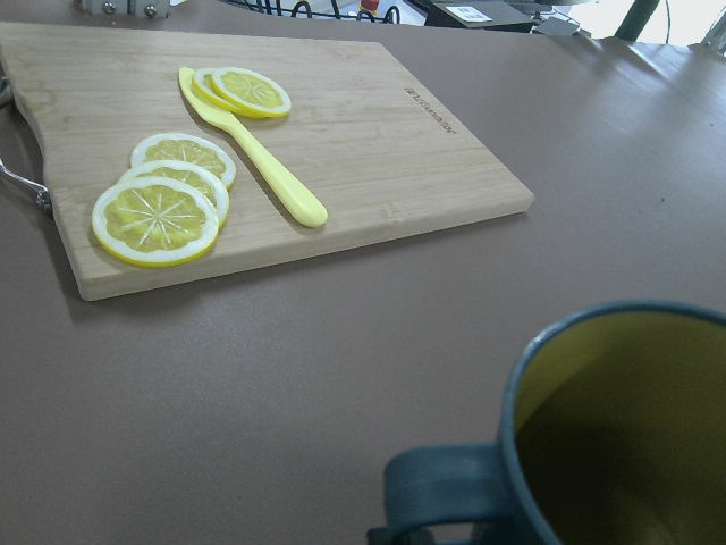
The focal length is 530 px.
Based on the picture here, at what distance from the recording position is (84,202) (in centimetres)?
26.6

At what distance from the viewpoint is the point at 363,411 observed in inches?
10.02

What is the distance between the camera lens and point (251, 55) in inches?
16.84

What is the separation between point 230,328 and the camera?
0.263 meters

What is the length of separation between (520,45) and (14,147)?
635mm

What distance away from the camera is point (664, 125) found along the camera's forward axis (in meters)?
0.686

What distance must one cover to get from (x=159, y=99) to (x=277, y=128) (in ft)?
0.256

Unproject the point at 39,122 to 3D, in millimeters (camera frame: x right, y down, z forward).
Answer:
(-182, -86, 296)

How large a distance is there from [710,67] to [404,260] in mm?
998

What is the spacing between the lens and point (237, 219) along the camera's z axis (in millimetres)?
292

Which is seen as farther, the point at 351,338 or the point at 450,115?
the point at 450,115

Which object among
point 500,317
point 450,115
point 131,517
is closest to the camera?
point 131,517

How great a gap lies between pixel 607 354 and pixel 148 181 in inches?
9.18

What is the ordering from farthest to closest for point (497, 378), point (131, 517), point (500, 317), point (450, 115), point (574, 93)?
point (574, 93) > point (450, 115) > point (500, 317) > point (497, 378) > point (131, 517)

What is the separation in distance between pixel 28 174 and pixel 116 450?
0.558 feet

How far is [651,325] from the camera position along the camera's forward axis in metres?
0.132

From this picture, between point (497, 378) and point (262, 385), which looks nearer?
point (262, 385)

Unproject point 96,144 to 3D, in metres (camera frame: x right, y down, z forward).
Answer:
(-0.150, -0.074, 0.297)

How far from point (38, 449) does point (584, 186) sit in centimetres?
46.6

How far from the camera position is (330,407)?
251 mm

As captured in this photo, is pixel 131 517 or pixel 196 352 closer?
pixel 131 517

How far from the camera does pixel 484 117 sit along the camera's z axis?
52.6 centimetres

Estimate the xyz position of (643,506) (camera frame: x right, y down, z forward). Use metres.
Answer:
(0.089, 0.073, 0.167)
